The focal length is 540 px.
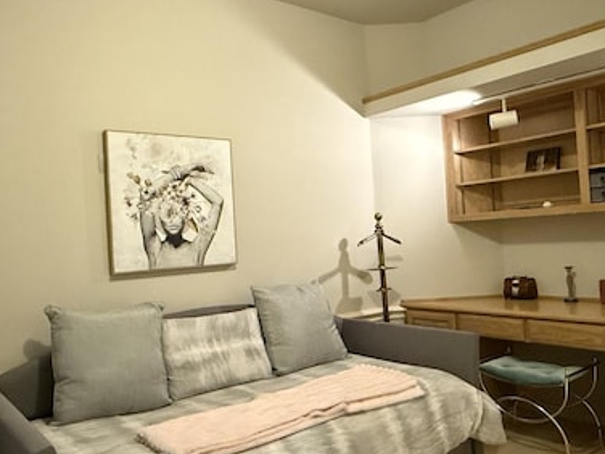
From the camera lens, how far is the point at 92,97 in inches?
106

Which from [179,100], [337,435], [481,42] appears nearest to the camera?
[337,435]

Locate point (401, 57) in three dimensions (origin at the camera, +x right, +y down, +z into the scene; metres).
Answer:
(0.72, -1.24, 3.97)

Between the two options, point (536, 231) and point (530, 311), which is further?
point (536, 231)

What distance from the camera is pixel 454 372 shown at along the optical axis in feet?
8.91

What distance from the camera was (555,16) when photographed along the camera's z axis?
127 inches

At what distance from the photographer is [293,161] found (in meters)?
3.42

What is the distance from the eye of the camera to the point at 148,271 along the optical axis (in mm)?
2803

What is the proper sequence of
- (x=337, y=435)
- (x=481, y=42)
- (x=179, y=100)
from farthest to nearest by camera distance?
(x=481, y=42), (x=179, y=100), (x=337, y=435)

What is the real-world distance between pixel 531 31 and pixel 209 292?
2.51 metres

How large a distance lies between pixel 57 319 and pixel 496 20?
3.14m

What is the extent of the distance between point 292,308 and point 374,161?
134 cm

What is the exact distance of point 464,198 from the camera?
387 cm

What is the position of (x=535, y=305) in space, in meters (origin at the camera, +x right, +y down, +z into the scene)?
(1.45, 0.48, 3.38)

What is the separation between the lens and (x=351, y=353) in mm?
3266

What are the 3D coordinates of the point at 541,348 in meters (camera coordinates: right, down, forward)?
(1.60, 0.81, 3.63)

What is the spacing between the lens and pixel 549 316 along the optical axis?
294cm

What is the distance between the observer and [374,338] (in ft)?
10.3

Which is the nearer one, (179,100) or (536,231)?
(179,100)

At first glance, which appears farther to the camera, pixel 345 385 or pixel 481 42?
pixel 481 42

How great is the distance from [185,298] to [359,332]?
3.42 feet

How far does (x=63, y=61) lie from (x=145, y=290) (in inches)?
46.6

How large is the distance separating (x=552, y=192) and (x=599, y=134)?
20.2 inches
